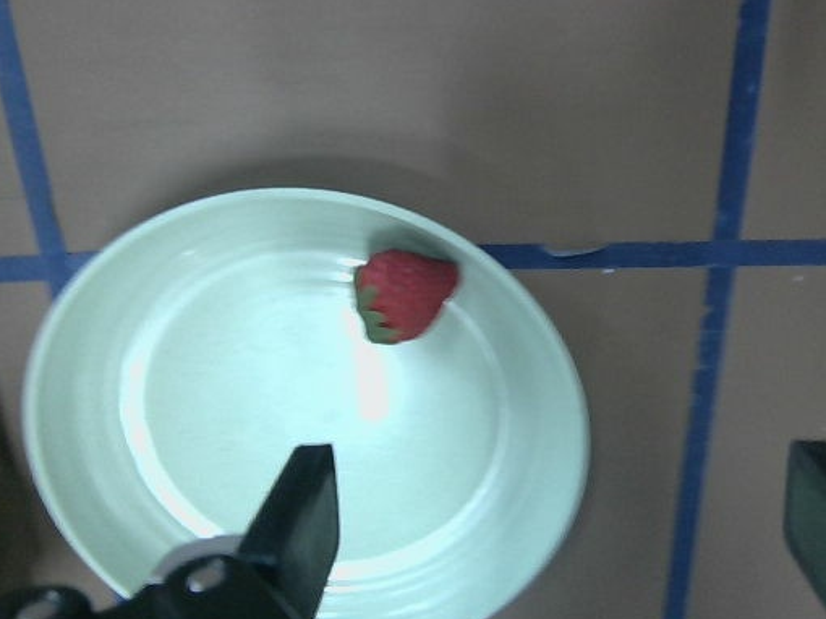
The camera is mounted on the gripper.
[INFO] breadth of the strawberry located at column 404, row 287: 0.030 m
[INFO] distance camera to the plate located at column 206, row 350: 0.275 m
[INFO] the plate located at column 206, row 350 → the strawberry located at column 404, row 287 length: 0.088 m
